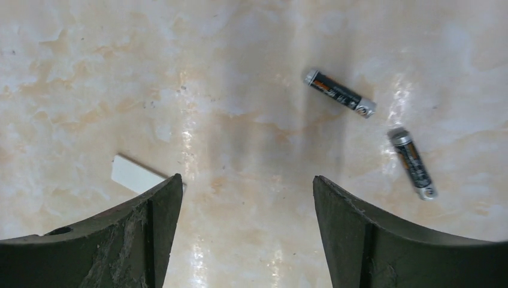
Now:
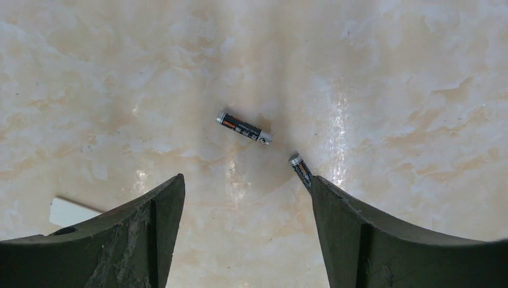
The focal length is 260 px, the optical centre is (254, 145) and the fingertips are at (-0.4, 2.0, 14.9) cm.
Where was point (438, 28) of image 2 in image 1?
out of view
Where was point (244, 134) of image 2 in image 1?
[339, 99]
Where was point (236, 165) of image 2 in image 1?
[320, 138]
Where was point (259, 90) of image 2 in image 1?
[365, 43]
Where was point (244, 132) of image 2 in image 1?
[339, 98]
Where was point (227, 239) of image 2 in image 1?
[297, 222]
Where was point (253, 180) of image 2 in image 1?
[340, 158]
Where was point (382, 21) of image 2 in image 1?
out of view
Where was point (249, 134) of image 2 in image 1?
[346, 100]
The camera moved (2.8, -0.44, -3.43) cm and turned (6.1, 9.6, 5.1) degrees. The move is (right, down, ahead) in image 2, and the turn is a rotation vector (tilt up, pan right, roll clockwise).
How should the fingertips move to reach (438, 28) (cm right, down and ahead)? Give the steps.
In image 1: out of view, so can't triangulate
Depth by eye ≈ 17.5 cm
Right of the camera ≈ 12.6 cm
Down from the camera ≈ -8.0 cm
From the fingertips = (right, down, depth) − fingertips = (12.6, -8.0, 17.5) − (-0.4, 2.0, 14.9) = (13.0, -10.0, 2.6) cm
Is that point where the fingertips would close? no
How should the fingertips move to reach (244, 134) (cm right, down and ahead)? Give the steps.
In image 1: (339, 99)
Lens distortion: small
Without the rotation = (339, 99) rotated by (-6.1, -9.6, -5.1) degrees = (289, 123)
Shift in x = 289 − 244 = 45 px
Pixels from centre = 289 − 254 = 35 px
Depth = (focal length × move right − pixels from centre × move ahead) ÷ shift = (260 × 2.8 − 35 × (-3.43)) ÷ 45 = (728 − (-120.05)) ÷ 45 = 848.05 ÷ 45 = 18.8 cm
Right of the camera = (x − centre x) × depth ÷ focal length = (244 − 254) × 18.8 ÷ 260 = -0.7 cm
Down from the camera = (y − centre y) × depth ÷ focal length = (134 − 145) × 18.8 ÷ 260 = -0.8 cm
From the fingertips = (right, down, depth) − fingertips = (-0.7, -0.8, 18.8) − (-0.4, 2.0, 14.9) = (-0.3, -2.8, 3.9) cm
Is that point where the fingertips would close? no
